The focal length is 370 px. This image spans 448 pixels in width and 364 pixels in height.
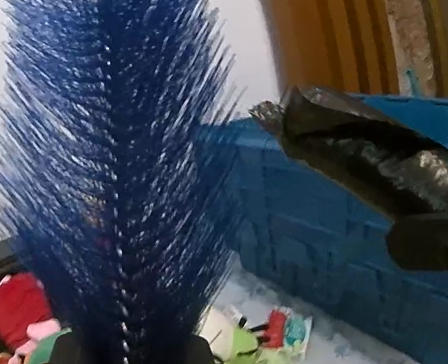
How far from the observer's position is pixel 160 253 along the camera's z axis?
8.1 cm

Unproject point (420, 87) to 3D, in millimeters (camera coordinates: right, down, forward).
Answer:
(769, -358, 1218)

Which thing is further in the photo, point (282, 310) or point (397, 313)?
point (282, 310)

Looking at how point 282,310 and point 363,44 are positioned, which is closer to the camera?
point 282,310

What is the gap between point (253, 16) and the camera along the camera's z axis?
921 millimetres

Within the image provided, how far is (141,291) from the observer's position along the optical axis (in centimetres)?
8.0

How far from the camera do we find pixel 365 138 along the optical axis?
127mm

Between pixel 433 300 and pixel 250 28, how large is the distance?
2.601ft

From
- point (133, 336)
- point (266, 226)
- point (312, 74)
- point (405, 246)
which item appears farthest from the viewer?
point (312, 74)

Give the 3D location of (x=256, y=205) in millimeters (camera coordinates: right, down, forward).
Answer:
(51, 36, 573)

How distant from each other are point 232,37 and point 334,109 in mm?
829

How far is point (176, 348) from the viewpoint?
8.2 centimetres

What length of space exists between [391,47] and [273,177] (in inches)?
35.27

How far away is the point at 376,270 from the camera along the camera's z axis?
40.8 centimetres

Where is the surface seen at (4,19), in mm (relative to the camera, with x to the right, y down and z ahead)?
(-399, -331, 562)

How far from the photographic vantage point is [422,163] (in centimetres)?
12.0

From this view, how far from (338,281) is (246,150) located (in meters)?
0.232

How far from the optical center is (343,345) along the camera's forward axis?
0.497 m

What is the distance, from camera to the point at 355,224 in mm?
419

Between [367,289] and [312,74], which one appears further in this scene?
[312,74]

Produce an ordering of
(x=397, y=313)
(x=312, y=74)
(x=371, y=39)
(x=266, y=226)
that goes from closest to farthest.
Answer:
(x=397, y=313) → (x=266, y=226) → (x=312, y=74) → (x=371, y=39)

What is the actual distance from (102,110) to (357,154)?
0.090 m

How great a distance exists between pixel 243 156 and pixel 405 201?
1.477 feet
